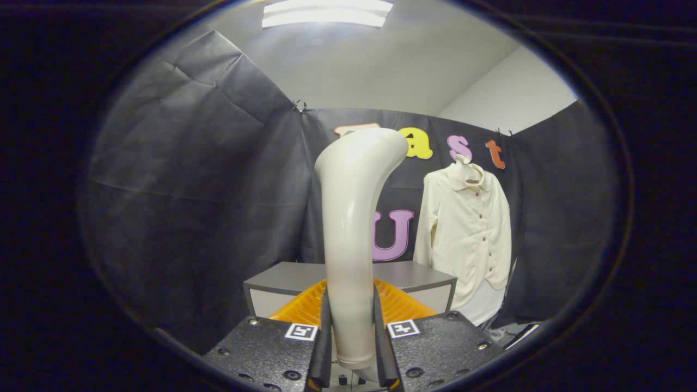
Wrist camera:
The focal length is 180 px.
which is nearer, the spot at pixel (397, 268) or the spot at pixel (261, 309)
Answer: the spot at pixel (261, 309)
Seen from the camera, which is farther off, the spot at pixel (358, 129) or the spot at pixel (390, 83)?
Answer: the spot at pixel (390, 83)
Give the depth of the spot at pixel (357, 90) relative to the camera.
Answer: about 76.6 inches
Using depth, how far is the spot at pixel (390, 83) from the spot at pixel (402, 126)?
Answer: about 60.9 inches
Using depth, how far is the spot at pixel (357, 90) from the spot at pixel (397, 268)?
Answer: about 95.5 inches
